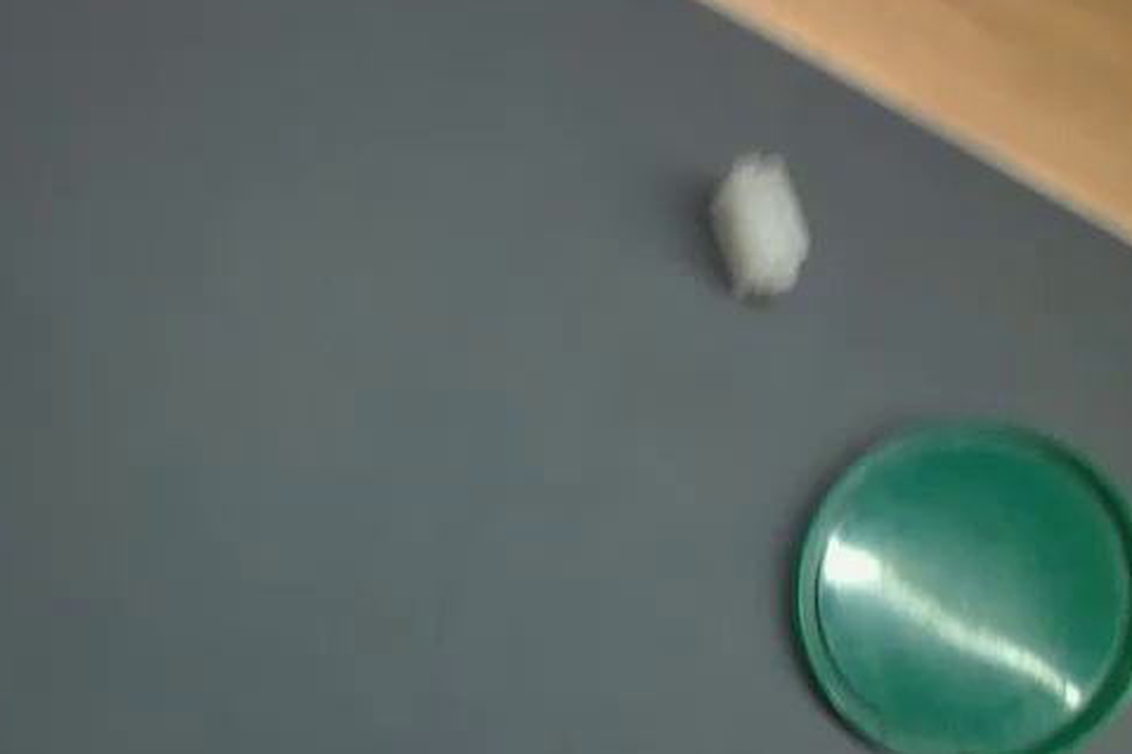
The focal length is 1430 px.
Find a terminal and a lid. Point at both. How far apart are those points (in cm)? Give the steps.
Terminal: at (757, 223), depth ~ 34.7 cm
Lid: at (974, 594), depth ~ 35.8 cm
Gap across the image ~ 10.6 cm
Depth gap = 35.8 - 34.7 = 1.1 cm
Distance = sqrt(gap across the image**2 + depth gap**2) = sqrt(10.6**2 + 1.1**2) = 10.7 cm
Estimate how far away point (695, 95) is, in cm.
37.0
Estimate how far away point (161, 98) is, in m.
0.362
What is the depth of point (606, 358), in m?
0.361
